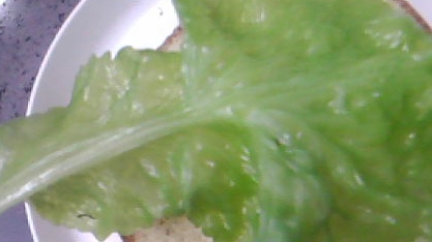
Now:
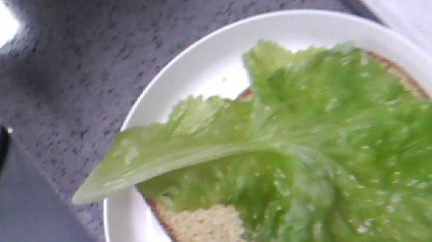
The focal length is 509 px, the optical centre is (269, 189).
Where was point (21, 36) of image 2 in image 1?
out of view
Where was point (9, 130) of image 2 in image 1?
out of view
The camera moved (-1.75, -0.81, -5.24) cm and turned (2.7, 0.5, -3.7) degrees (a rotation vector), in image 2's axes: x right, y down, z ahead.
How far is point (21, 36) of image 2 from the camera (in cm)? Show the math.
In image 1: out of view, so can't triangulate
Depth by eye ≈ 29.7 cm
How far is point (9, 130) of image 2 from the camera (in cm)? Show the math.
In image 1: out of view, so can't triangulate
Depth by eye ≈ 28.8 cm
